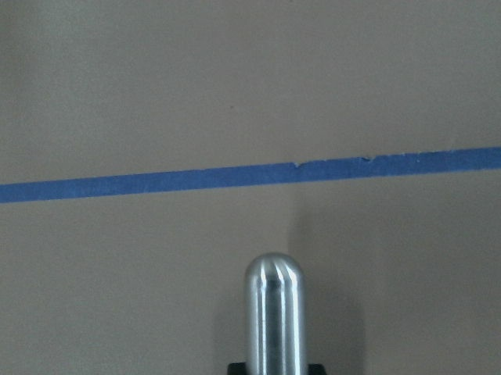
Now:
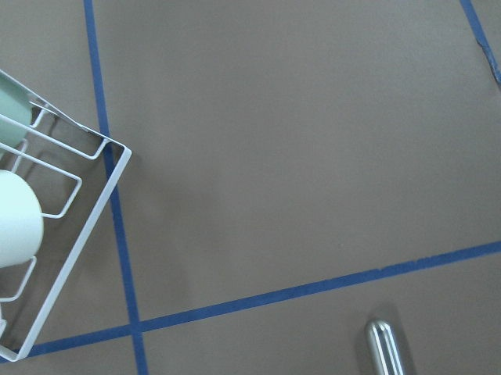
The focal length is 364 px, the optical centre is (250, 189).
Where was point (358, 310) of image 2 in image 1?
[241, 234]
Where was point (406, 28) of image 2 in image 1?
out of view
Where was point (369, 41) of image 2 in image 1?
out of view
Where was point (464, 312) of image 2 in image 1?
[445, 270]
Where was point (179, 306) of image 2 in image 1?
out of view
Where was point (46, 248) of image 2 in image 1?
out of view
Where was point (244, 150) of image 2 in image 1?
out of view
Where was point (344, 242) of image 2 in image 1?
[239, 104]
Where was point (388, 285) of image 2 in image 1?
[307, 197]
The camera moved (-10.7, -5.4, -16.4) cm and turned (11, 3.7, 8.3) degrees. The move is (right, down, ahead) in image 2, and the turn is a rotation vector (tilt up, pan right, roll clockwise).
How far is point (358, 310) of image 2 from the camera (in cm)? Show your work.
Same point in image 1: (241, 234)
Lens distortion: small
Without the rotation = (241, 234) rotated by (-11, -3.7, -8.3) degrees = (229, 310)
Parallax in x = 229 - 358 = -129 px
Pixels from centre = 229 - 250 = -21 px
Depth = (focal length * move right - pixels from centre * move ahead) / parallax = (364 * (-10.7) - (-21) * (-16.4)) / (-129) = (-3894.8 - 344.4) / (-129) = -4239.2 / (-129) = 32.9 cm
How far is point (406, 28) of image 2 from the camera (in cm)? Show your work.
Same point in image 1: out of view, so can't triangulate
Depth by eye: about 38.2 cm
